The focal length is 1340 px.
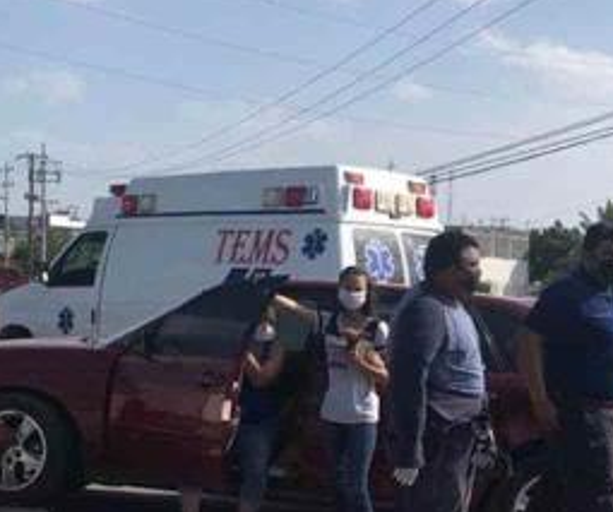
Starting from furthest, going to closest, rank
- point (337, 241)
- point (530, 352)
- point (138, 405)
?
point (337, 241) → point (138, 405) → point (530, 352)

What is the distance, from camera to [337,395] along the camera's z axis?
681cm

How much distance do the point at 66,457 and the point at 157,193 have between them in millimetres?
6684

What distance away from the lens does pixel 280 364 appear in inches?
285

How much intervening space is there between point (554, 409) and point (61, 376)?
2964mm

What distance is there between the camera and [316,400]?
7538mm

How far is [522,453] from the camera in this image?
7517mm

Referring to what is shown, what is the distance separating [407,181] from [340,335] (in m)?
6.57

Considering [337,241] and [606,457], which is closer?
[606,457]

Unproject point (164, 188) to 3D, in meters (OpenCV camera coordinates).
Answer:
(-1.49, -0.71, 14.08)

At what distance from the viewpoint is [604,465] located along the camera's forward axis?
6331mm

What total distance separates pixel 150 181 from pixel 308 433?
282 inches

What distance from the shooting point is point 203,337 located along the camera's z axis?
788cm

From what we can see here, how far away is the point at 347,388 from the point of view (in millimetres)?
6806

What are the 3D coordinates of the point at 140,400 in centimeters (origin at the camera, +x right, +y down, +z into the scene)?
(-96, 84, 769)

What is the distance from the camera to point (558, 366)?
6.35 metres

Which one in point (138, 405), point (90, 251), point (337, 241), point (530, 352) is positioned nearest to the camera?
point (530, 352)

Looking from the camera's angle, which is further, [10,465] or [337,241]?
[337,241]

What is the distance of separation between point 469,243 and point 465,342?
1.39ft

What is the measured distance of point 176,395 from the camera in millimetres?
7642

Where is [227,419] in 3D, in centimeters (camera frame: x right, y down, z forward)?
(-44, 91, 745)

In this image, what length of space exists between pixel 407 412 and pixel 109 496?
3.72m

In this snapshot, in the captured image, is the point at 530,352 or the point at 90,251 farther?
the point at 90,251
